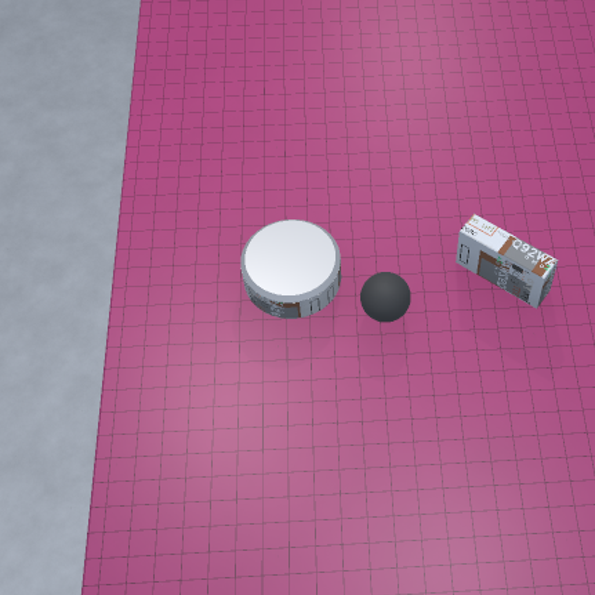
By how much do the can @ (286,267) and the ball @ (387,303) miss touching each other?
~1 in
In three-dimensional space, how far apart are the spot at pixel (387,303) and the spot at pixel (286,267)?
~4 in
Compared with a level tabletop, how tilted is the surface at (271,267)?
~0 deg
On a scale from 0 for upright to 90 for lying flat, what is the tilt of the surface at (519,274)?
~1 deg
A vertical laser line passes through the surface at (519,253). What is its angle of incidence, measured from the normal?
~1 deg
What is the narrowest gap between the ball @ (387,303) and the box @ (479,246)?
~2 in
